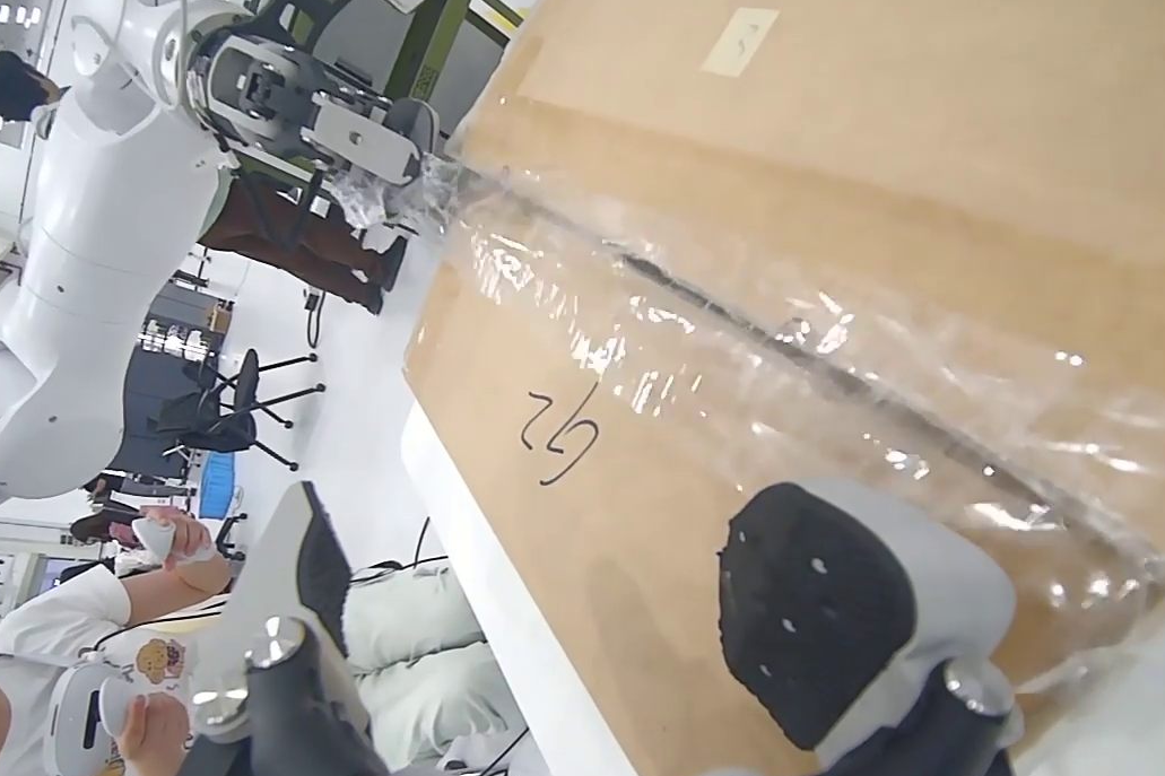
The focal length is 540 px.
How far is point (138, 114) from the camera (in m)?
0.305
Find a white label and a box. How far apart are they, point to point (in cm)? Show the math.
White label: pixel (748, 27), depth ≈ 14.4 cm
Box: pixel (974, 189), depth ≈ 9.8 cm
Difference in the image plane ≈ 7.6 cm
Depth difference = 14.4 − 9.8 = 4.6 cm
Total distance = √(difference in the image plane² + depth difference²) = √(7.6² + 4.6²) = 8.9 cm
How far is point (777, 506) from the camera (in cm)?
8.5
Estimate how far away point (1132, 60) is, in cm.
8.0
